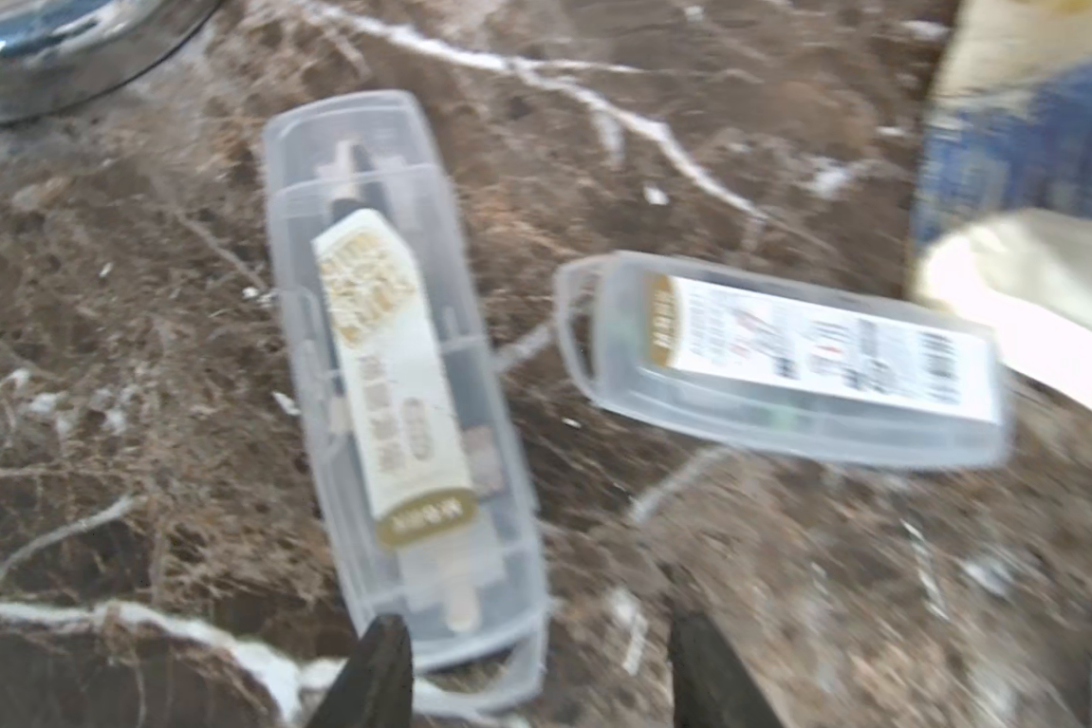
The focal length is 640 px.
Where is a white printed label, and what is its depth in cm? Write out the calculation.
Pixel: (763, 339)
Edges: (816, 393), (831, 307)
Size in the image = √((831 − 816)² + (393 − 307)²) = 87 px
True size ≈ 2.4 cm
Depth = focal length × true size / size in the image = 640 × 2.4 / 87 = 17.7 cm
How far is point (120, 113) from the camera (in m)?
0.17
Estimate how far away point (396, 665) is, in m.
0.08
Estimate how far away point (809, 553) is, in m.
0.18
